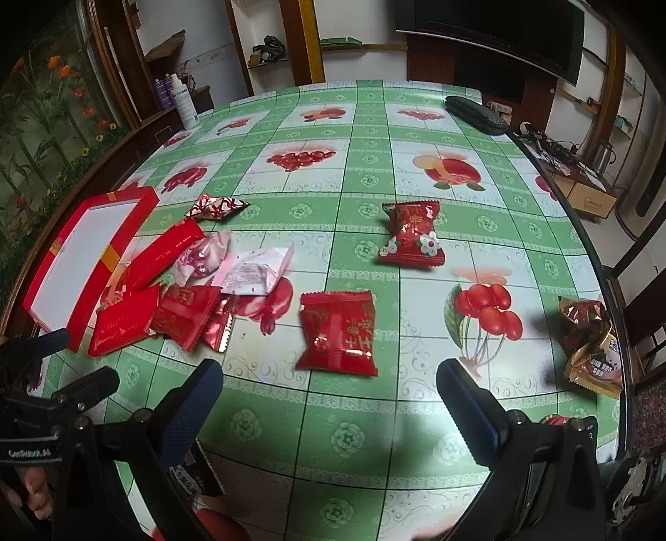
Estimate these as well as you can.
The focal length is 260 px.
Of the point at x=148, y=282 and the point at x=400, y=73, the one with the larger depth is the point at x=400, y=73.
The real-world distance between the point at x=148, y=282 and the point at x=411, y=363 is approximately 26.3 cm.
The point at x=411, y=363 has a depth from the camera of 16.1 cm.
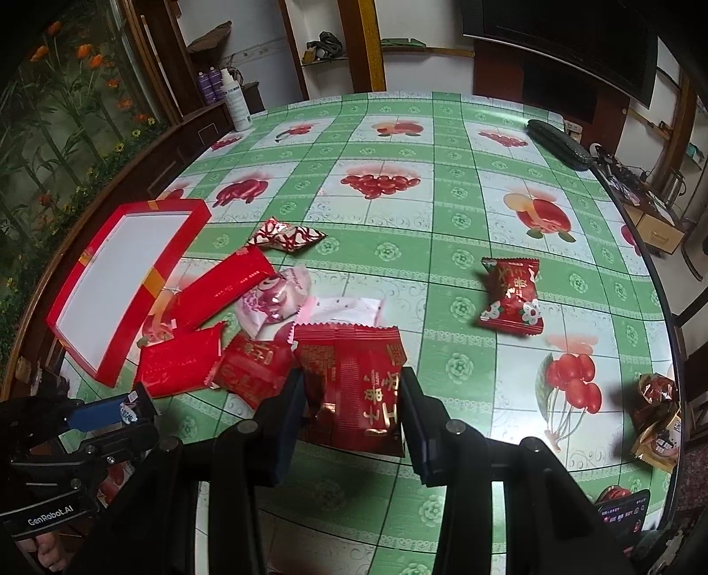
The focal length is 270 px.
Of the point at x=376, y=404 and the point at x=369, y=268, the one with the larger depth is the point at x=369, y=268.
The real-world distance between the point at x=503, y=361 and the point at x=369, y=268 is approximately 13.4 cm.
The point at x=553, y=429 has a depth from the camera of 13.8 cm.
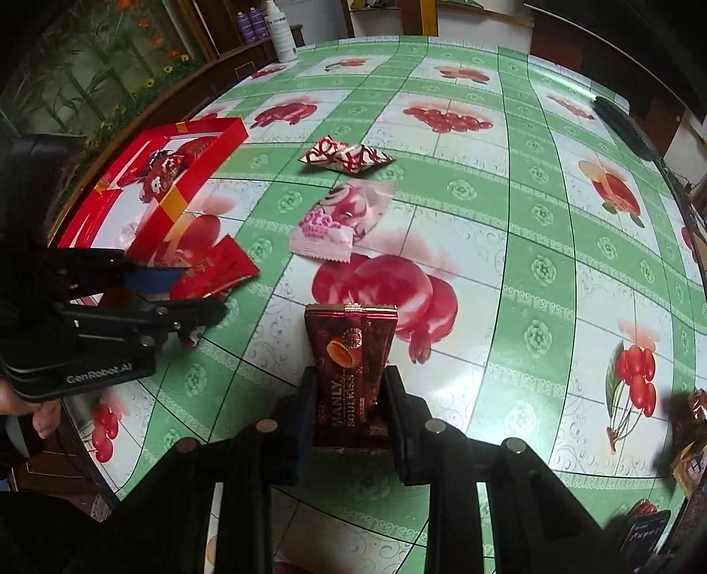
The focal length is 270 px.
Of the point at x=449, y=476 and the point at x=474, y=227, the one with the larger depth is the point at x=474, y=227.
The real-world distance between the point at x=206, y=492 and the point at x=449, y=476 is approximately 6.7 cm.
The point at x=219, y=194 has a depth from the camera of 22.4 cm.
